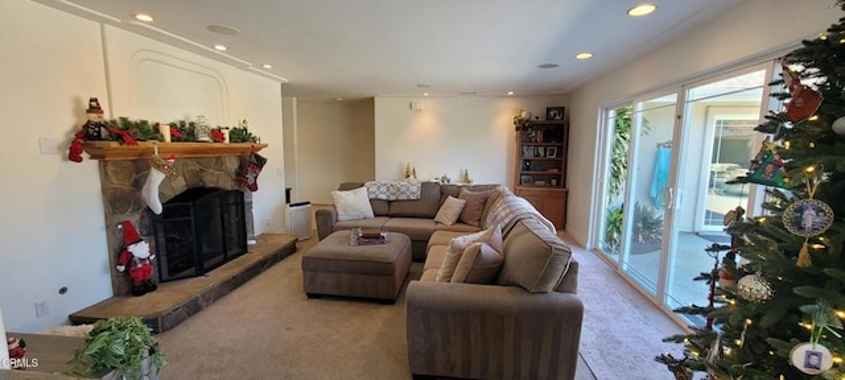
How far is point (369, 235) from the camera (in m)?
3.385
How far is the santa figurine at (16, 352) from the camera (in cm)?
128.3
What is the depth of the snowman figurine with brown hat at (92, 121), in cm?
252.1
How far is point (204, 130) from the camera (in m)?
3.521
